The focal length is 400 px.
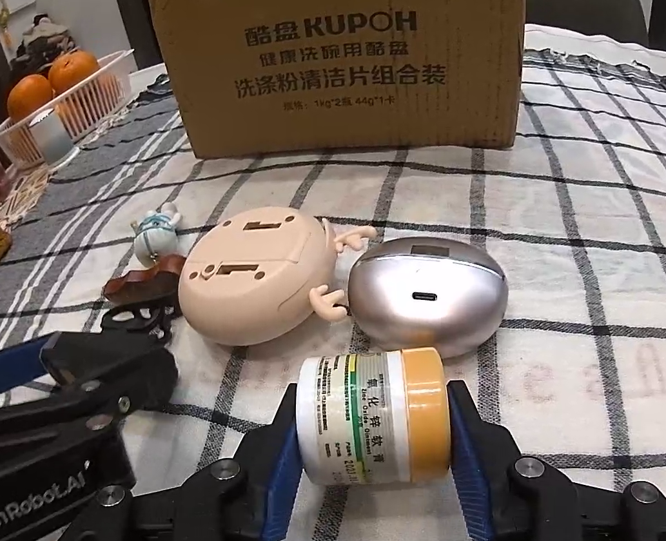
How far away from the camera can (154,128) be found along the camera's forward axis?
0.388 meters

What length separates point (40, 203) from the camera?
1.095 ft

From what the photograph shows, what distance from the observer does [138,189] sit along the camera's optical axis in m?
0.291

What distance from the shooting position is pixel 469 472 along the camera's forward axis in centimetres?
7.7

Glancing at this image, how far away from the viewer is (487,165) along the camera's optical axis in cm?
23.0

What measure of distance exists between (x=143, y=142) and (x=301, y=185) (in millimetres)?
227

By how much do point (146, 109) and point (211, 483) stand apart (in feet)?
1.659

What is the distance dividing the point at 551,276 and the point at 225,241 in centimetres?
14.8

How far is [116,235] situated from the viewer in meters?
0.253

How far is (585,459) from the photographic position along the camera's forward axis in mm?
107

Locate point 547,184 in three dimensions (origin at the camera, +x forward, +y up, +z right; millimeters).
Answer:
(211, 54, 128)

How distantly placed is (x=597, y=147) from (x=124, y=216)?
1.155 ft

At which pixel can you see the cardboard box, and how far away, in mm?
(343, 60), 213 mm

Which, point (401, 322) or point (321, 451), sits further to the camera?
point (401, 322)

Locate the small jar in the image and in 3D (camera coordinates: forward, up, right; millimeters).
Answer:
[372, 418], at (93, -36, 9)

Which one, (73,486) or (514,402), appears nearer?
(73,486)

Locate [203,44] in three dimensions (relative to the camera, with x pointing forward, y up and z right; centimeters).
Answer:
(21.6, 14.4, -8.6)

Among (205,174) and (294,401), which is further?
(205,174)

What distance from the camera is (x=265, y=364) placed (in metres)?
0.161
